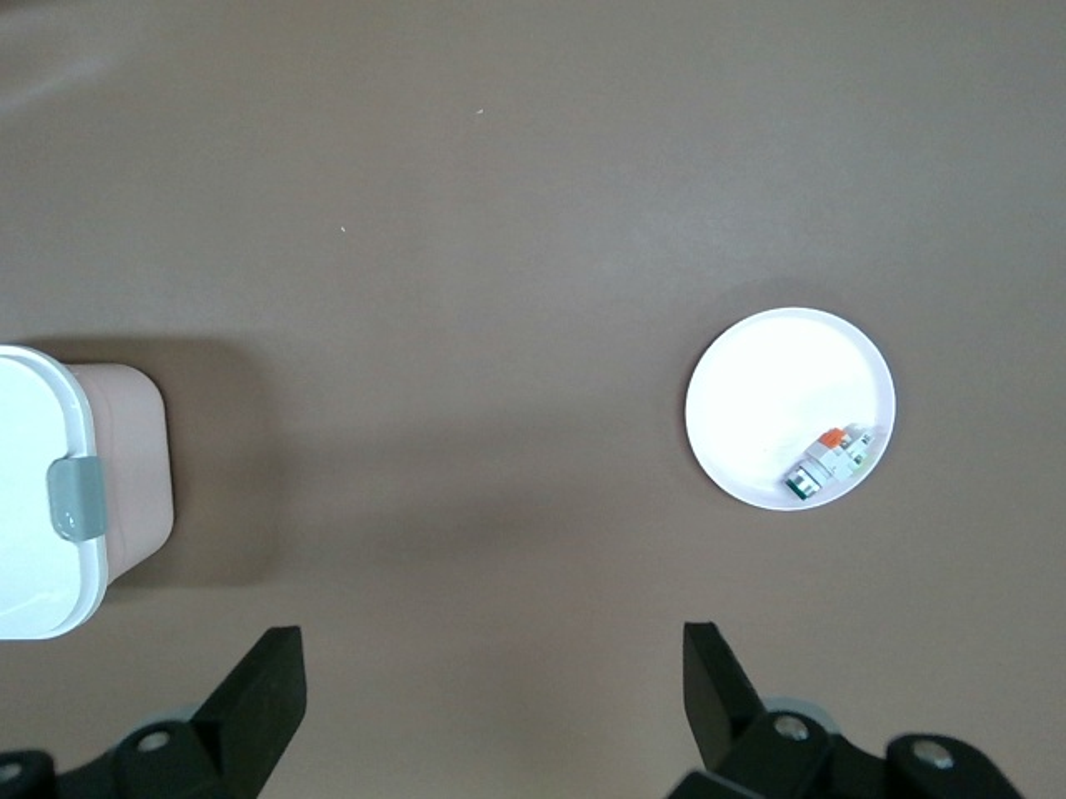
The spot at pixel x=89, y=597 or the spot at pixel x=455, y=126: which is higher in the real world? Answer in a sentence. Of the spot at pixel x=89, y=597 and the spot at pixel x=455, y=126, the spot at pixel x=89, y=597 is higher.
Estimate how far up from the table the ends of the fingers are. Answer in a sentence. The tool tip's height over the table is 45.3 cm.
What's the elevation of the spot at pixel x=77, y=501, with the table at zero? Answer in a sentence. Relative to the table, the height of the spot at pixel x=77, y=501 is 15.8 cm.
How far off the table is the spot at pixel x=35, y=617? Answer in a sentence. Relative to the table, the height of the spot at pixel x=35, y=617 is 15.6 cm.
